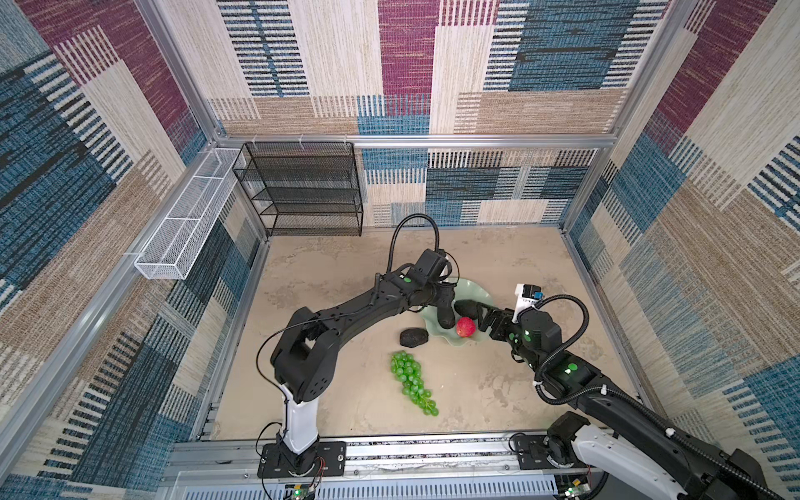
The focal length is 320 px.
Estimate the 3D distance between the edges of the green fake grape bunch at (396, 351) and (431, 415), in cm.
18.1
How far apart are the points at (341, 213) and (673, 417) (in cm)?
117.1
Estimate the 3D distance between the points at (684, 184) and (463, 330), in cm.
63.9
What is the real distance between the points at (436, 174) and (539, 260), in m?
0.48
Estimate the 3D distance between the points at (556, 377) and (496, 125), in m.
0.73
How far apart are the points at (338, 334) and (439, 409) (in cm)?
46.6
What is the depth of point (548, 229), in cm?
125.4
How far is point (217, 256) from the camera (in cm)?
97.2
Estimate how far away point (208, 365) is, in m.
0.92
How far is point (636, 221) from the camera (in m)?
0.90
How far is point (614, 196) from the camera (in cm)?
99.1
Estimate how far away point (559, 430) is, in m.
0.67
